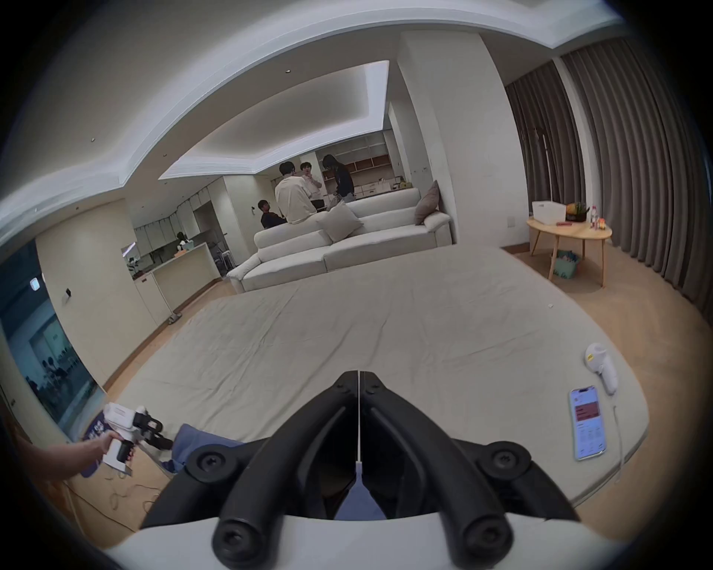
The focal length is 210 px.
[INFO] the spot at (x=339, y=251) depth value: 213.1 cm
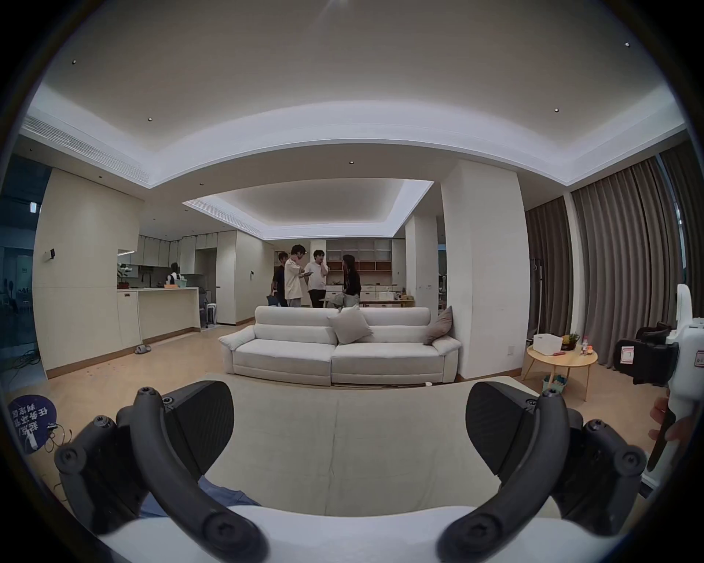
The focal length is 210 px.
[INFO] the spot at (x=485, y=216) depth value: 174.5 cm
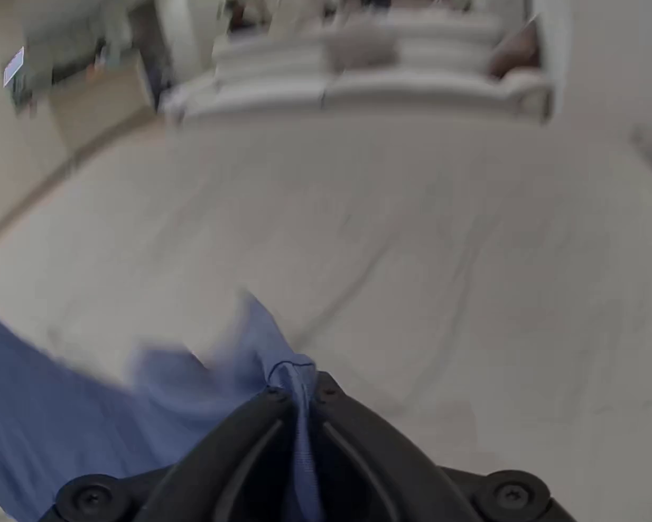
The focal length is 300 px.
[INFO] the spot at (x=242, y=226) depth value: 43.5 cm
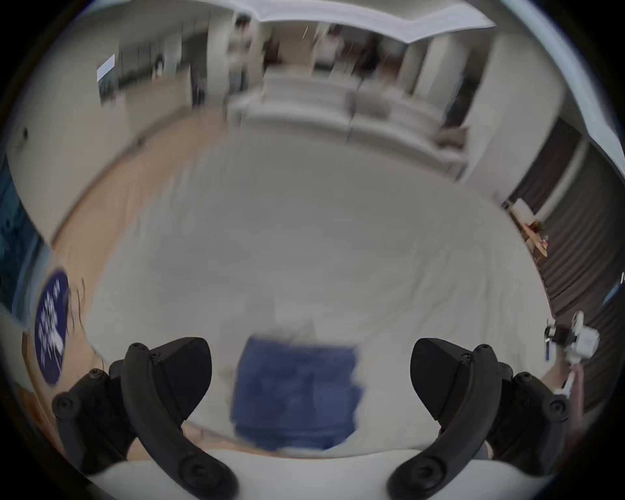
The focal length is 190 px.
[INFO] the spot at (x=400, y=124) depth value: 174.2 cm
